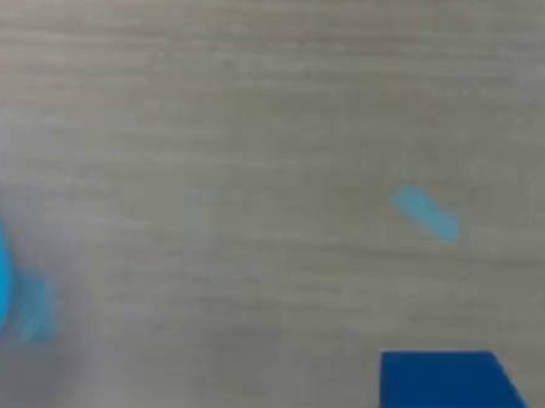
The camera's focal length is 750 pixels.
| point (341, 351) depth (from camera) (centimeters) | 24 |
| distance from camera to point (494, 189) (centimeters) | 22 |
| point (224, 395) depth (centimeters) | 25 |
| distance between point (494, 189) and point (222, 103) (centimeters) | 9 |
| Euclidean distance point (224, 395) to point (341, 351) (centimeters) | 4 |
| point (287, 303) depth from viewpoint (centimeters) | 24 |
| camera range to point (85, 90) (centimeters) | 22 |
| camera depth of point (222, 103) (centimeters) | 22 |
